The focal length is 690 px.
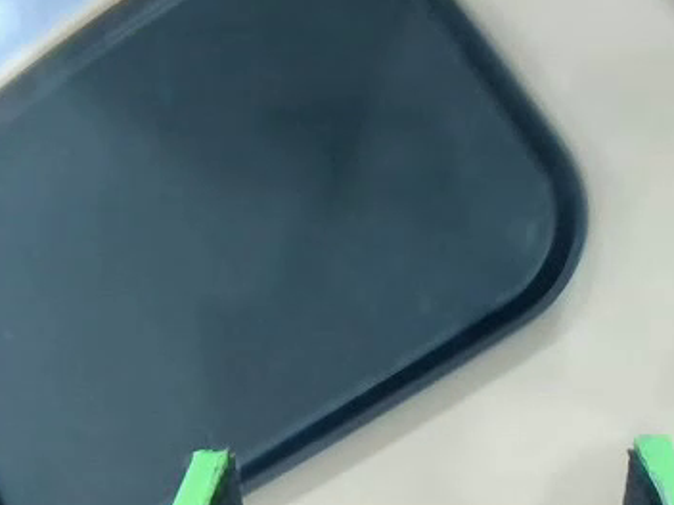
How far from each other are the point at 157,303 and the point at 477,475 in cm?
16.9

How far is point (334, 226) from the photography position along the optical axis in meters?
0.319

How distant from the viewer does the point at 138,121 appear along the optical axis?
1.162ft

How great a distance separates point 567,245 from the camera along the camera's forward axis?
0.938 ft

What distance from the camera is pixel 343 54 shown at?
340 mm

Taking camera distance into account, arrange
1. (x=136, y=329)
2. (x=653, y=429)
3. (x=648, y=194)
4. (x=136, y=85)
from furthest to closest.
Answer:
(x=136, y=85)
(x=136, y=329)
(x=648, y=194)
(x=653, y=429)

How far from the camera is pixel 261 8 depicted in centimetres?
35.6

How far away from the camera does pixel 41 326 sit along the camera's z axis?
0.339 m

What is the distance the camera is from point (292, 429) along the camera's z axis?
30.2cm

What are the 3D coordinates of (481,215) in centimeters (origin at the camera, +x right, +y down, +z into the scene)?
(6.5, -1.7, 30.7)

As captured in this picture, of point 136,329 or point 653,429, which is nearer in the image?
point 653,429

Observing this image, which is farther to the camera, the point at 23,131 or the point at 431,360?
the point at 23,131

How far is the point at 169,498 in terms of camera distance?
0.305m

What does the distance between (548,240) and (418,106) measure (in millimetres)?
89

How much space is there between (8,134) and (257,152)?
0.159 m

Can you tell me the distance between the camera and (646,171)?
30.1cm

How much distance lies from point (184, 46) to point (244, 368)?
17.4cm

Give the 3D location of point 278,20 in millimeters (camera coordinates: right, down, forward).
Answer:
(-33, -122, 352)

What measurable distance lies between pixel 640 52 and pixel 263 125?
0.192 metres

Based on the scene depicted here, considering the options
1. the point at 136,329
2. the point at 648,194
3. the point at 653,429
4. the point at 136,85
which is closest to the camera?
the point at 653,429

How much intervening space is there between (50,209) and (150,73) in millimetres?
90

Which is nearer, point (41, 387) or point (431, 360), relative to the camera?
point (431, 360)

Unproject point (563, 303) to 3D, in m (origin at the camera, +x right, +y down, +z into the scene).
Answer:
(0.100, 0.022, 0.295)
